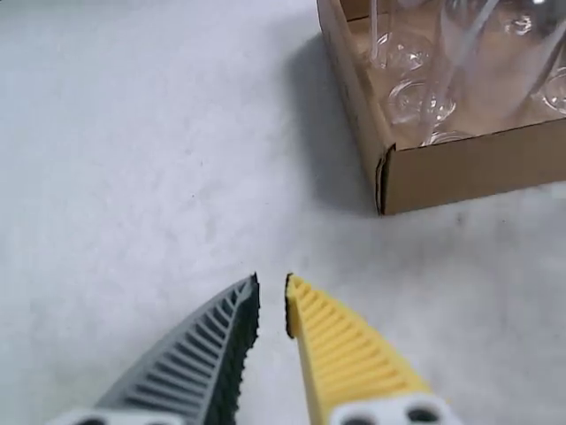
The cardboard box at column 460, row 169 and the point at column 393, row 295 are 61 millimeters apart.
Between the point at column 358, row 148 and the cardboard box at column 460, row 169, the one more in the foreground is the cardboard box at column 460, row 169.
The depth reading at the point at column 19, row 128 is 260 millimeters.
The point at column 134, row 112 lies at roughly 254 millimeters from the camera.
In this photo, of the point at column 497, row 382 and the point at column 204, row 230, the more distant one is the point at column 204, row 230.
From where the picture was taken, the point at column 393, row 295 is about 174 millimeters away.
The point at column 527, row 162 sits 173 millimeters from the camera.
